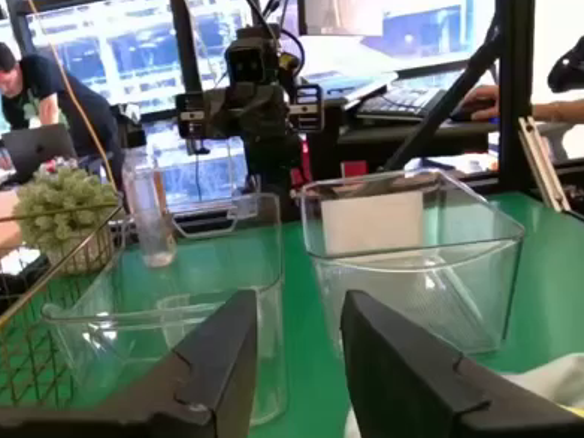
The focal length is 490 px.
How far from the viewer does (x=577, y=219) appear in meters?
0.624

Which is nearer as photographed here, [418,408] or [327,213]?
[418,408]

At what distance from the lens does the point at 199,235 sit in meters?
0.739

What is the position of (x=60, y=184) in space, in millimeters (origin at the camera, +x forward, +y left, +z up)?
(622, 312, 46)

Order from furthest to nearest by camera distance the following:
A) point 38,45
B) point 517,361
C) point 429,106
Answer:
point 38,45 > point 429,106 > point 517,361

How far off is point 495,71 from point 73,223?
62.6cm

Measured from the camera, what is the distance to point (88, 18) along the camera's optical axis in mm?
3165

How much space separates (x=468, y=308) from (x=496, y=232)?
0.215 ft

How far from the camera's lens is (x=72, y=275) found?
25.17 inches

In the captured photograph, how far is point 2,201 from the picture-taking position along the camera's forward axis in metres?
1.105

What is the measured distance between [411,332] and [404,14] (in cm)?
356.3

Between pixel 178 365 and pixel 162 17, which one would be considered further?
pixel 162 17

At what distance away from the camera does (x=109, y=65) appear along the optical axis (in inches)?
128.36

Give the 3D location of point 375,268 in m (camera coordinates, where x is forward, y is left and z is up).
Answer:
(0.341, -0.056, -0.034)

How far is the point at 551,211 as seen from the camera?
65.7cm

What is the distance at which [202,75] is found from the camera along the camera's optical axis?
47.84 inches

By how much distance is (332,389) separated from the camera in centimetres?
36.7

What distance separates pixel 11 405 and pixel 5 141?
89.50 inches

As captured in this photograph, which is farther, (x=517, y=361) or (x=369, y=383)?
(x=517, y=361)

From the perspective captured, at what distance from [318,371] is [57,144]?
2.197 metres

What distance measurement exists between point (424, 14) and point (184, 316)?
3.460 m

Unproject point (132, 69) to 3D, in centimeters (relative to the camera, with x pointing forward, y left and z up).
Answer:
(328.7, 111.8, 104.0)

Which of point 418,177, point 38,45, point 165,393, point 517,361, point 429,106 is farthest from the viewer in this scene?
point 38,45
